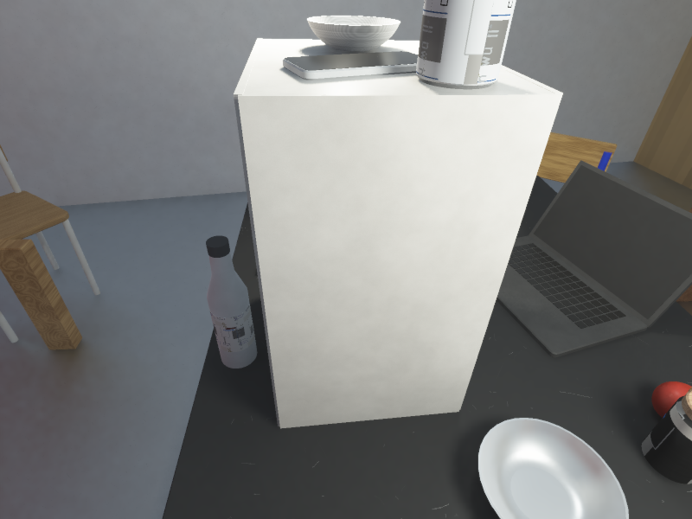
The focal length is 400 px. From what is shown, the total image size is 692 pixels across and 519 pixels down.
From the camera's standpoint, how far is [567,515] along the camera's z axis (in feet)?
1.604

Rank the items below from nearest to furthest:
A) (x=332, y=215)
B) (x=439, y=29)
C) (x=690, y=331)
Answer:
(x=439, y=29), (x=332, y=215), (x=690, y=331)

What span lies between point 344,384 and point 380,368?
0.054m

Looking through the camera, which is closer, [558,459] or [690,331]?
[558,459]

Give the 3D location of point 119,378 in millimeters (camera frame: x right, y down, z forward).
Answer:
(-915, 481, 1620)

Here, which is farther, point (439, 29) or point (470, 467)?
point (470, 467)

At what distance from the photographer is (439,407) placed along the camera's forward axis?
594mm

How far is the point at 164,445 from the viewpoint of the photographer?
4.594 ft

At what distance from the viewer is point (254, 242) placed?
39.3 cm

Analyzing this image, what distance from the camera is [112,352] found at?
172.7 cm

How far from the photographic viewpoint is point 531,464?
1.770ft

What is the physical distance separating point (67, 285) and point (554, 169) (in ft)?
7.871

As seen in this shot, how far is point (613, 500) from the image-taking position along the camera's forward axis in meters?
0.479

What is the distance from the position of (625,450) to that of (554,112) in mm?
498

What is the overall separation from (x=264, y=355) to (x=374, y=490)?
280 millimetres

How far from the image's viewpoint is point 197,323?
6.172 feet

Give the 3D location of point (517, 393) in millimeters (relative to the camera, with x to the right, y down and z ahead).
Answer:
(272, 212, 635)

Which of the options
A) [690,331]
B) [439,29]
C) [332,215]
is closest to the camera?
[439,29]

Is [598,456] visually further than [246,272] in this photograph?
No

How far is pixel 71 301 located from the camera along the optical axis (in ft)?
6.495

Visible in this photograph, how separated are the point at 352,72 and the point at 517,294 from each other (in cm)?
61.1

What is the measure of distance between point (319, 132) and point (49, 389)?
1.790 metres

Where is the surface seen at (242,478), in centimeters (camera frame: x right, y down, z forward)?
(-13.4, 28.4, 51.9)
